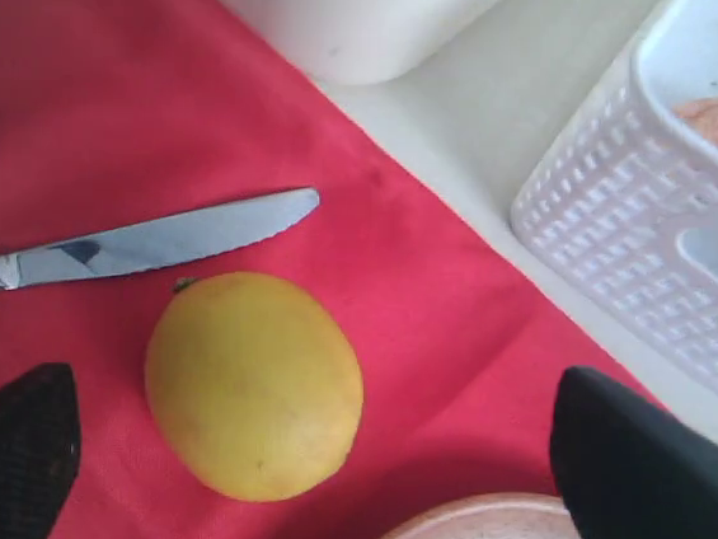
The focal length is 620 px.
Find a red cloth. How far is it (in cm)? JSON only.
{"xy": [89, 94], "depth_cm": 22.1}
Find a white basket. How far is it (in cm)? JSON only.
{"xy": [619, 209], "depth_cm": 18.1}
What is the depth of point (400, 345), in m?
0.20
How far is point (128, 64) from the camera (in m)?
0.23
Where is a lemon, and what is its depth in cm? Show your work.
Pixel: (256, 375)
Edges: (188, 287), (318, 482)
Span in the image = √((318 - 188)² + (482 - 287)²) = 234 px
True span ≈ 5.9 cm
Depth = focal length × true span / span in the image = 620 × 5.9 / 234 = 15.6 cm
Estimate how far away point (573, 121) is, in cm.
23.3
